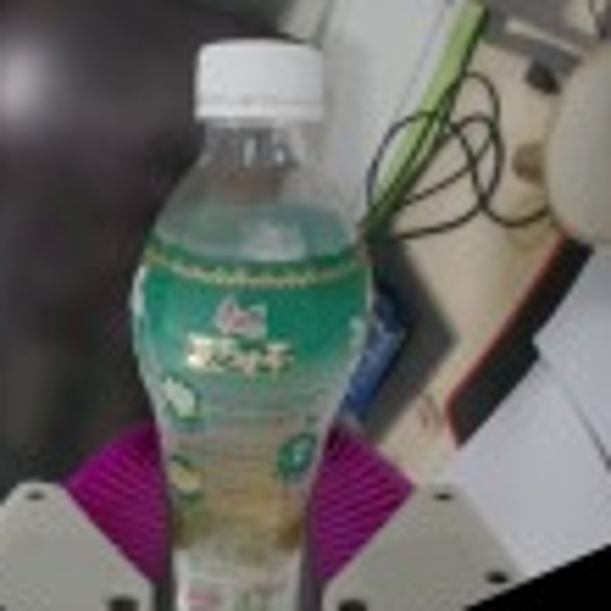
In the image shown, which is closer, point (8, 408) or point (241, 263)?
point (241, 263)

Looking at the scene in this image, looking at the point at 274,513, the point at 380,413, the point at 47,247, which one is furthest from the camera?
the point at 380,413

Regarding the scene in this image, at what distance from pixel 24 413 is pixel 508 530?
405 millimetres

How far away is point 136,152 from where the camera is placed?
0.342 metres

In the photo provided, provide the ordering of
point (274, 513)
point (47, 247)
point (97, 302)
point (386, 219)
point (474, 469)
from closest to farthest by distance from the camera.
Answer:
1. point (274, 513)
2. point (474, 469)
3. point (47, 247)
4. point (97, 302)
5. point (386, 219)

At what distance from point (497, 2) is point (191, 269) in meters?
0.328

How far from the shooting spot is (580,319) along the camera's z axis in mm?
251

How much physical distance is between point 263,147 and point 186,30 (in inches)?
11.39

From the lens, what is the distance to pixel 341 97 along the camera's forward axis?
424 mm

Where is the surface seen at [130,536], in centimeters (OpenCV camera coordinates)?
(-3.4, 5.1, 9.0)

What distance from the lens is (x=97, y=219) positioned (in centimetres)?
35.1

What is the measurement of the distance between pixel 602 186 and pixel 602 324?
85mm

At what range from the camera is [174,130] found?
0.345 meters

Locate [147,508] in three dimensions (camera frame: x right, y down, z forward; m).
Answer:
(-0.034, 0.048, 0.102)

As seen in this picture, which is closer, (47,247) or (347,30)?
(47,247)

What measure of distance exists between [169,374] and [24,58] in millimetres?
328

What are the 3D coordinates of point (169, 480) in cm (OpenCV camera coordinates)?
(-3.6, 5.0, 12.6)

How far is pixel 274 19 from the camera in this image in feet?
1.291

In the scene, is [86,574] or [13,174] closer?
[86,574]

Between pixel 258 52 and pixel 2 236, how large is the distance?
33.3 centimetres

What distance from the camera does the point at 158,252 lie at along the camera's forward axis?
10.2 cm

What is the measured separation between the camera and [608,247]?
15.5cm

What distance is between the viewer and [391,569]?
3.22 inches
